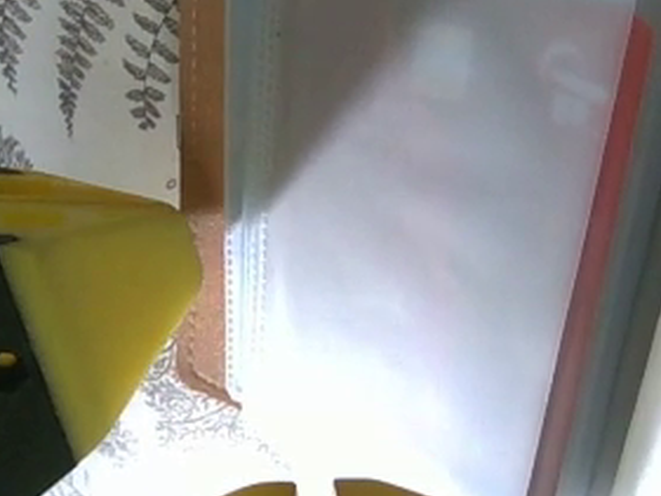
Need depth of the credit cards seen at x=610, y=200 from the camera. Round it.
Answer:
About 12 cm
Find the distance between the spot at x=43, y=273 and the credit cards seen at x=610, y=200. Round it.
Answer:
About 8 cm
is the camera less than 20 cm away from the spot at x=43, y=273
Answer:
Yes
